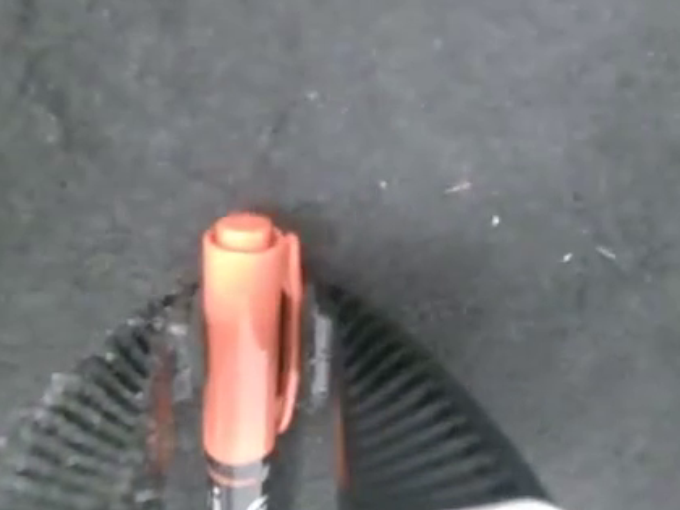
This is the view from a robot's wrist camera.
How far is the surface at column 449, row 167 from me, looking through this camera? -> Depth: 0.117 metres.
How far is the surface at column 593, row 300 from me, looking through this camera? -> Depth: 0.130 metres.
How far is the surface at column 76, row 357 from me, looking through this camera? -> Depth: 0.128 metres.
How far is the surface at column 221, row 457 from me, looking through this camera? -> Depth: 0.129 metres.
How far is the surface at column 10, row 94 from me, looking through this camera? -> Depth: 0.106 metres.
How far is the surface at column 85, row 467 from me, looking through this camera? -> Depth: 0.090 metres.
